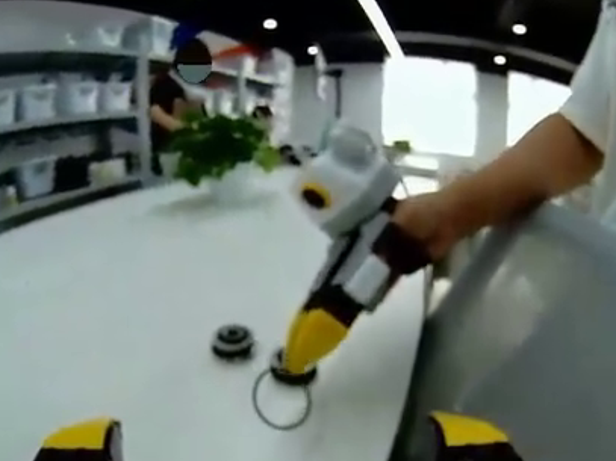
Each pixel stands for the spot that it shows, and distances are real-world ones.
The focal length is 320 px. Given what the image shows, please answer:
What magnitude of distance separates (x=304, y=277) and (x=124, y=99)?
7.844ft

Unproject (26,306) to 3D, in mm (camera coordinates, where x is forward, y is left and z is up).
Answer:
(328, 409, -97)

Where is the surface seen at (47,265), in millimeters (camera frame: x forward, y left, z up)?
(473, 501, -51)

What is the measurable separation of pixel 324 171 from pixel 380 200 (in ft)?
0.158

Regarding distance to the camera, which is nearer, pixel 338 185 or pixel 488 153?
pixel 338 185

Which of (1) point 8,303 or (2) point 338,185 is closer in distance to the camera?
(2) point 338,185

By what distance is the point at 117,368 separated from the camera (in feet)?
0.813

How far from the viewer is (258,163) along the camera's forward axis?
96.6 cm

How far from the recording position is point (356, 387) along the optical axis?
25.5cm

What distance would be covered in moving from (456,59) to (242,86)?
3.546 metres

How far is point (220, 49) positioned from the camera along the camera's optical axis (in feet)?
11.979

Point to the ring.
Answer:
[255, 401]

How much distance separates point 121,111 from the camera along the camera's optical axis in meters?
2.040

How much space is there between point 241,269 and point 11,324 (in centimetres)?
36.2

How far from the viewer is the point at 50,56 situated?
1.464 m

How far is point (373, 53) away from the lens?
492.9cm

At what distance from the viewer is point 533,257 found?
0.780 feet

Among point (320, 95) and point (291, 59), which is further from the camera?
point (291, 59)
